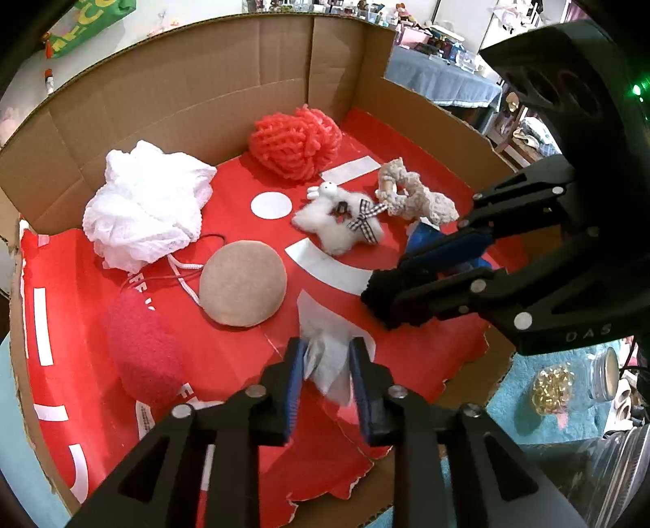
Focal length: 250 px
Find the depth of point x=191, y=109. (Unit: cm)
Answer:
13.7
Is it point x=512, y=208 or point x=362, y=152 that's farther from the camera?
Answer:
point x=362, y=152
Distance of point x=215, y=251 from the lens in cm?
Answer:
15.8
